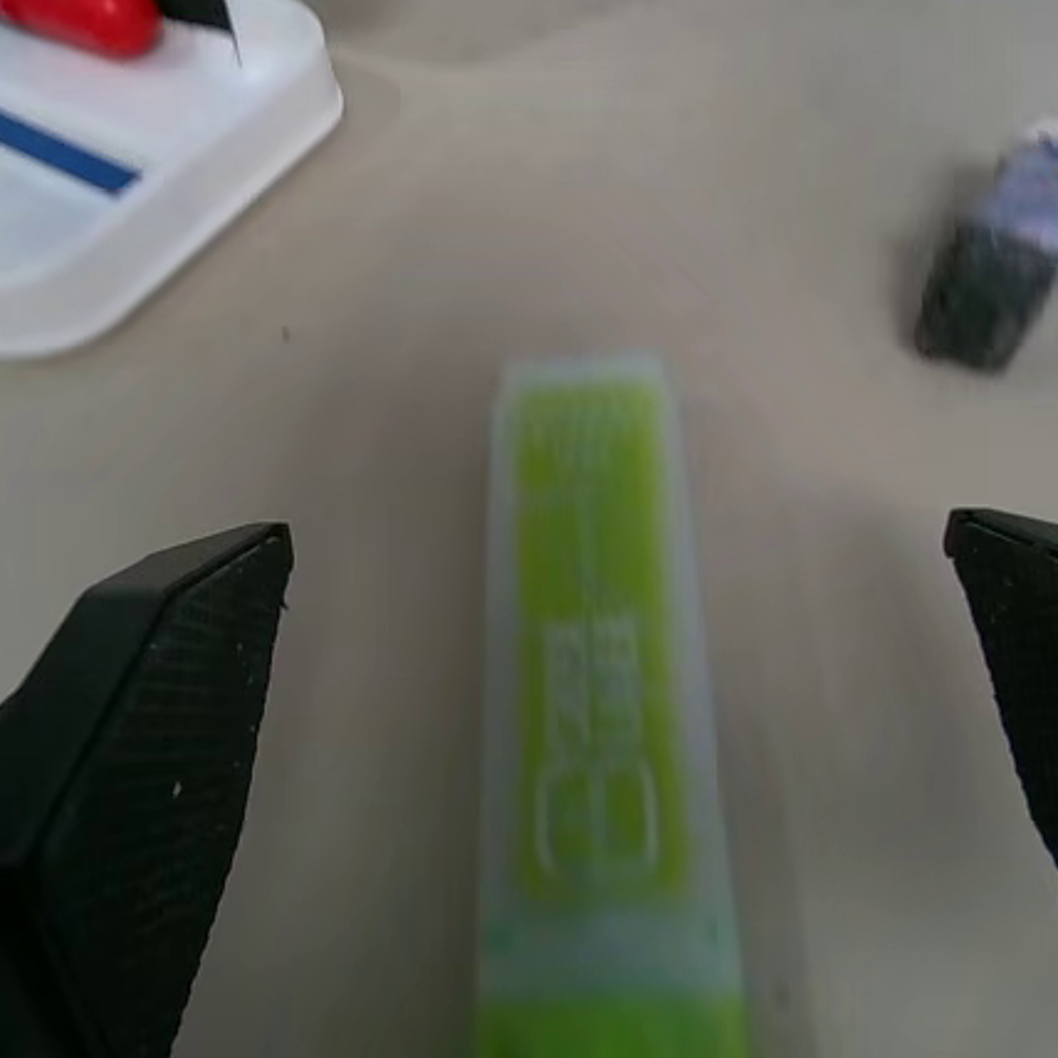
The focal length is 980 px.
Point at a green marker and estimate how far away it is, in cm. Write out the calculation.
Position in the image: (599, 698)
Edges: (483, 706), (713, 706)
Span in pixels = 713 - 483 = 230 px
Actual span ≈ 2.3 cm
Distance from the camera = focal length * actual span / span in pixels = 980 * 2.3 / 230 = 9.8 cm
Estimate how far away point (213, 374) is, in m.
0.143
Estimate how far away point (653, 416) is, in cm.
11.6
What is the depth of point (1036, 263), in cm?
12.6
